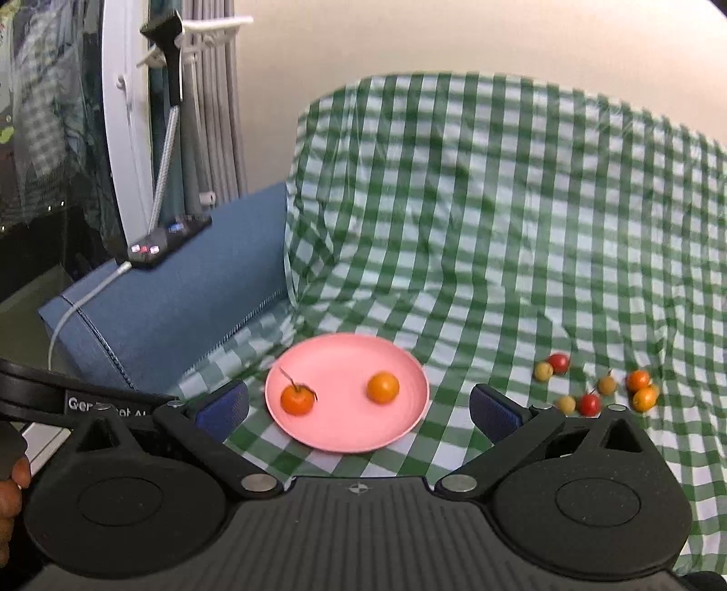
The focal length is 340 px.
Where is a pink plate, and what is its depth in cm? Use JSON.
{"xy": [345, 431], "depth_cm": 36.6}
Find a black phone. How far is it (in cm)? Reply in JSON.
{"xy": [164, 242], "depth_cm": 40.3}
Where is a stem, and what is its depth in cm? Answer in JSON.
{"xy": [288, 377], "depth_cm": 42.4}
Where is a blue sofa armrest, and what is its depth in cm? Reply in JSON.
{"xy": [172, 299], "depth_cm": 36.5}
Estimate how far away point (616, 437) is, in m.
0.07
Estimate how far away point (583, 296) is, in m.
0.54
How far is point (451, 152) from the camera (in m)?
0.63
